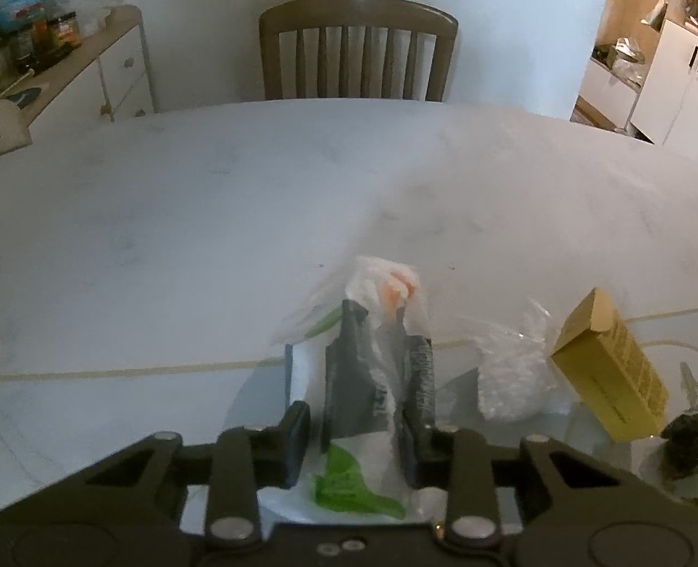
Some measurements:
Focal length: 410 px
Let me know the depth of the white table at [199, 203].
Looks like 0.277 metres.
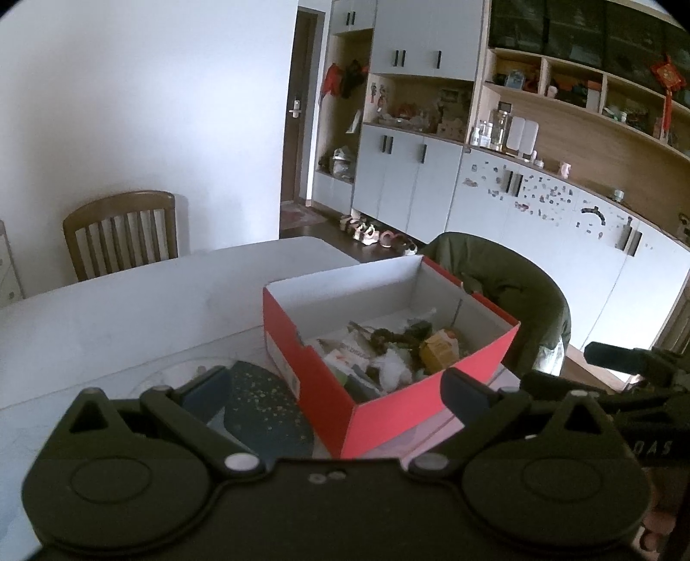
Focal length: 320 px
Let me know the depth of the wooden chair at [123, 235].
Looks like 0.979 metres.
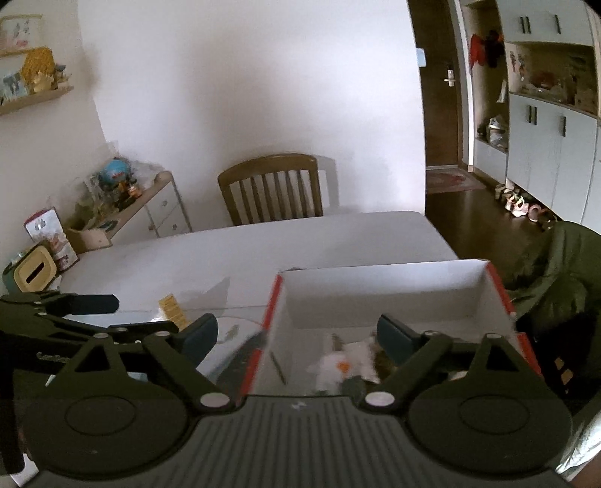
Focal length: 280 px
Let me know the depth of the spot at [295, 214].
Looks like 1.299 metres.
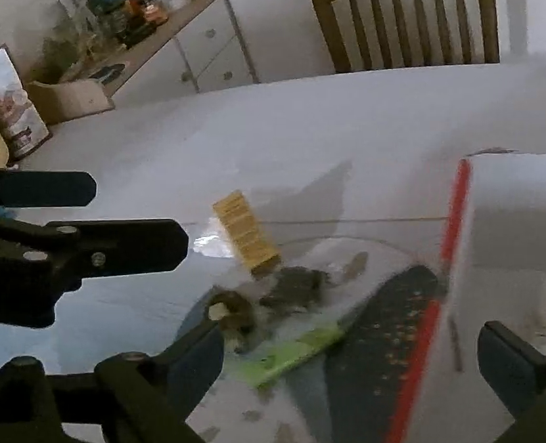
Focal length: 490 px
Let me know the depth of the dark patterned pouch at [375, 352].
Looks like 0.335 metres.
